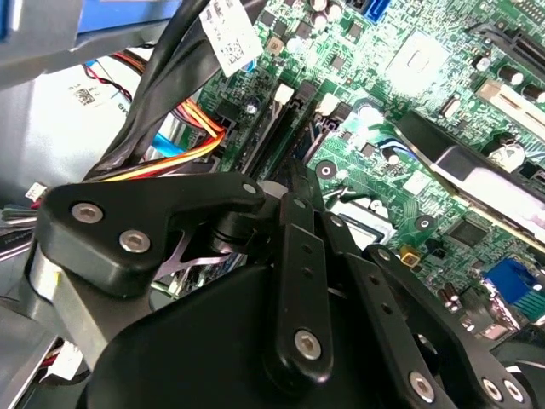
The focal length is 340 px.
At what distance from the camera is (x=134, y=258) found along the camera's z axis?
0.070 m

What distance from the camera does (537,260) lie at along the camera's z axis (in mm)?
221

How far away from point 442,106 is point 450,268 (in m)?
0.118

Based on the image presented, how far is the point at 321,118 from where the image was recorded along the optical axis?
16.3 cm

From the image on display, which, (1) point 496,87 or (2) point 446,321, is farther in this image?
(1) point 496,87

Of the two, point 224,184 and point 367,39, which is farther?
point 367,39

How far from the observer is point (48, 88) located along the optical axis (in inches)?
7.50

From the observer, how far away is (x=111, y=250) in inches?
2.70

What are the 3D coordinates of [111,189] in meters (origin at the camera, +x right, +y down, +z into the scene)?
(-0.040, -0.003, 0.085)

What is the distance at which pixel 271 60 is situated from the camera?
16.4 centimetres

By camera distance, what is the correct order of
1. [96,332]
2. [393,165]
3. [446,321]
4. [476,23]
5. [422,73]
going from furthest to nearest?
[393,165]
[422,73]
[476,23]
[446,321]
[96,332]

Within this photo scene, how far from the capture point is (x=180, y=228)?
97mm

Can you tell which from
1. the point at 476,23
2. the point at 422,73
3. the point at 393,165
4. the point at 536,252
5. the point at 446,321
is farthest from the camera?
the point at 536,252

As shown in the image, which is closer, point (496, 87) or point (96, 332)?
point (96, 332)

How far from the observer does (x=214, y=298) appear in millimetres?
74

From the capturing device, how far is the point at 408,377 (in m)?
0.067

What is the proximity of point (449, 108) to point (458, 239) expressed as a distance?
3.53 inches

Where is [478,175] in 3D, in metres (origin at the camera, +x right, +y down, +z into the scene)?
(0.073, -0.009, 0.117)

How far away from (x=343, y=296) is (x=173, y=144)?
100 millimetres

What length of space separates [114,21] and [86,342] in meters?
0.078

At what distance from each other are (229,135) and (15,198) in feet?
0.528

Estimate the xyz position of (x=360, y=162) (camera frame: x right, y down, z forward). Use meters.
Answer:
(0.051, -0.022, 0.192)
